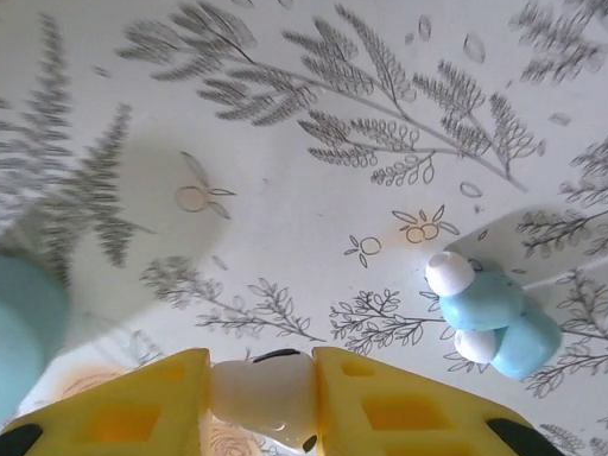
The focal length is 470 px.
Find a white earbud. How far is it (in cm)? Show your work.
Pixel: (255, 387)
Endpoints: (211, 402), (315, 402)
Size in the image = 315 - 211 = 104 px
True size ≈ 1.9 cm
Depth = focal length × true size / size in the image = 470 × 1.9 / 104 = 8.6 cm
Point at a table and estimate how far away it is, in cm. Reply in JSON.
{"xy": [266, 88], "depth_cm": 11.8}
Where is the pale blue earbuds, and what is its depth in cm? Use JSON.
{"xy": [492, 308], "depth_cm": 12.2}
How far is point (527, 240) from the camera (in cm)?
12.9
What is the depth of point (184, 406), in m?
0.068
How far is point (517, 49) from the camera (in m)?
0.110
